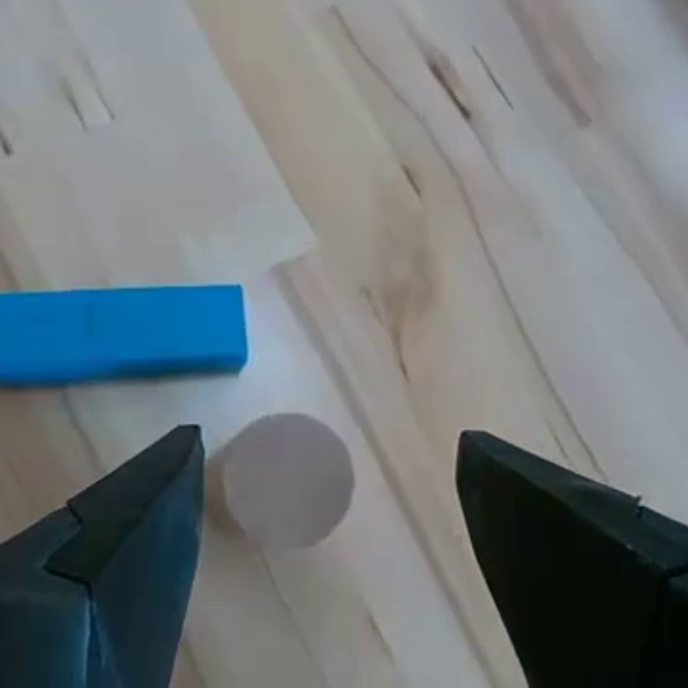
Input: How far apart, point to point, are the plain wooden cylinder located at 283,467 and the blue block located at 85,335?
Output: Close to 3.1 inches.
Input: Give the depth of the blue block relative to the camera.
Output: Depth: 7.2 inches.
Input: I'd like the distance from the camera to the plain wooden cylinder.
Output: Maybe 5.5 inches.
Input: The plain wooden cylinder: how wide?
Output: The plain wooden cylinder: about 1.2 inches.
